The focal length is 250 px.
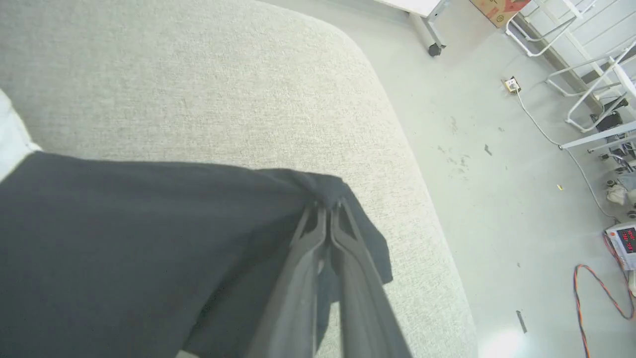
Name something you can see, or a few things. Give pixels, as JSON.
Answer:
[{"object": "small meter", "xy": [623, 240]}, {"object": "orange cable", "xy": [577, 299]}]

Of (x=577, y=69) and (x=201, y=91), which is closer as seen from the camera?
(x=201, y=91)

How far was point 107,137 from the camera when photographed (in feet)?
0.50

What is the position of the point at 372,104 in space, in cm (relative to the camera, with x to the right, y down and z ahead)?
(7.0, -9.1, 30.3)

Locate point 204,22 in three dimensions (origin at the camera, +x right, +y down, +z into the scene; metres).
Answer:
(-0.110, -0.153, 0.236)

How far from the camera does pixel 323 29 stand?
0.33 metres

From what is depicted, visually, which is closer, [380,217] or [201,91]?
[201,91]

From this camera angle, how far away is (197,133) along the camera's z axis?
18.0 centimetres

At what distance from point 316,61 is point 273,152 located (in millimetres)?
149

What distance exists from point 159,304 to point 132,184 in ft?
0.21

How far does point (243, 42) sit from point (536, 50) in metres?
3.06

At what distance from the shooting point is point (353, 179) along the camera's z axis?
0.754 ft

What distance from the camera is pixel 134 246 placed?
121 mm

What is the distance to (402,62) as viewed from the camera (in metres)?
1.06

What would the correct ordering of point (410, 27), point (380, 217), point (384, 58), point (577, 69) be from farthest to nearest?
point (577, 69) → point (410, 27) → point (384, 58) → point (380, 217)

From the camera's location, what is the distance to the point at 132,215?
0.410 feet

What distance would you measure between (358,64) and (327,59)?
0.05 metres

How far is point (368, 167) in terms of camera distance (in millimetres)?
248
